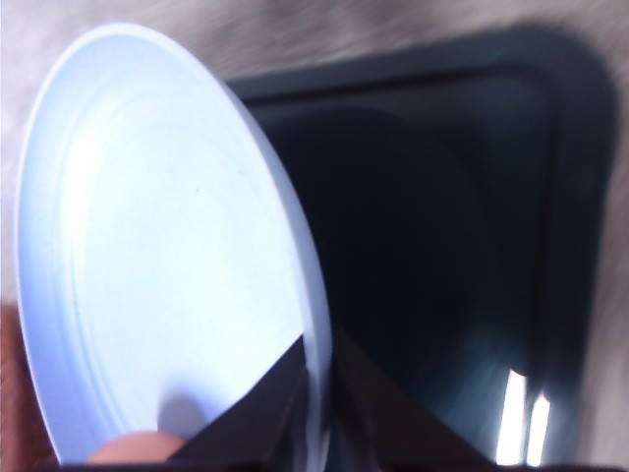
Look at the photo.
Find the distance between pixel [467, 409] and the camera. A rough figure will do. Roughly 133 mm.
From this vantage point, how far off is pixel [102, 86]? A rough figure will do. About 162 mm from the camera.
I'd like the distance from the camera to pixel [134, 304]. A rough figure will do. Pixel [134, 304] sits about 196 mm away.
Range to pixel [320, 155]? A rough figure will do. The camera is 161 mm from pixel [320, 155].
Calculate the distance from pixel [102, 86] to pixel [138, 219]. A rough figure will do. My estimate is 53 mm.
